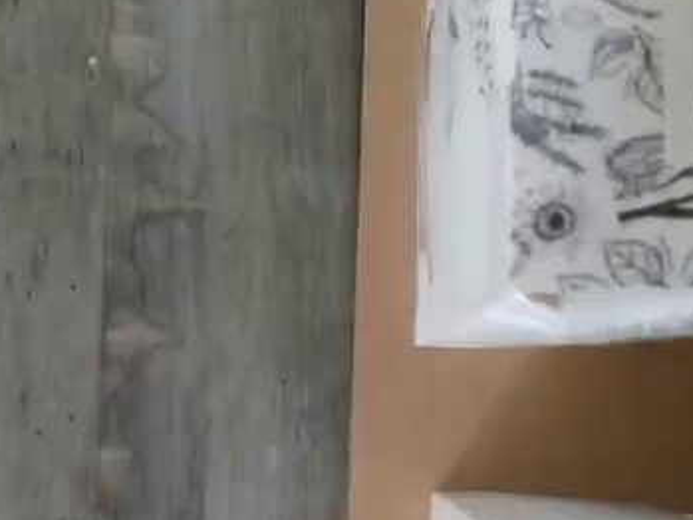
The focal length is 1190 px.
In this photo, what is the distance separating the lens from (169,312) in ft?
1.464

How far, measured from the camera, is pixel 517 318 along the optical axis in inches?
9.15

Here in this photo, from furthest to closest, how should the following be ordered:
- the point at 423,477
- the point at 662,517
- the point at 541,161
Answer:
the point at 423,477, the point at 662,517, the point at 541,161

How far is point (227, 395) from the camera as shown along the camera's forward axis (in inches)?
17.47

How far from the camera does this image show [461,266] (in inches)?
10.13

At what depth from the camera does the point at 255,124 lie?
457mm

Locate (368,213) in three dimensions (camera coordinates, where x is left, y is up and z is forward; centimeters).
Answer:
(-0.7, 1.5, 38.5)

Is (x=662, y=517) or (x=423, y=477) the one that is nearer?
(x=662, y=517)

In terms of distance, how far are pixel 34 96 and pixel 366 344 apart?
0.171 meters

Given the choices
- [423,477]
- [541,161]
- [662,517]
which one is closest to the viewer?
[541,161]

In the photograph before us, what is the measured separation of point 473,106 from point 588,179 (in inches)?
1.89

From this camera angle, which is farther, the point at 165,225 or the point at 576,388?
the point at 165,225

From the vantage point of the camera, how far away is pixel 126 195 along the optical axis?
0.451 meters

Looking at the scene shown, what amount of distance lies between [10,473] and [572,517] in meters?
0.234

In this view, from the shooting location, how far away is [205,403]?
44.3 cm

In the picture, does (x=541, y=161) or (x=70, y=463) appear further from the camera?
(x=70, y=463)

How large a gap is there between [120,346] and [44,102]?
3.86 inches

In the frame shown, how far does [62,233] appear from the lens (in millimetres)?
448

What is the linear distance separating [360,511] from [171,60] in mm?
191

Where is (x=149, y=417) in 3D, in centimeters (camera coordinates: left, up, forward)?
(7.3, -5.9, 44.1)

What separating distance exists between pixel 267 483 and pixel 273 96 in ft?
0.481

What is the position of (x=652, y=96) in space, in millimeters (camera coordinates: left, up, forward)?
(-49, 26, 199)

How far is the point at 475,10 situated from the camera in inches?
9.28
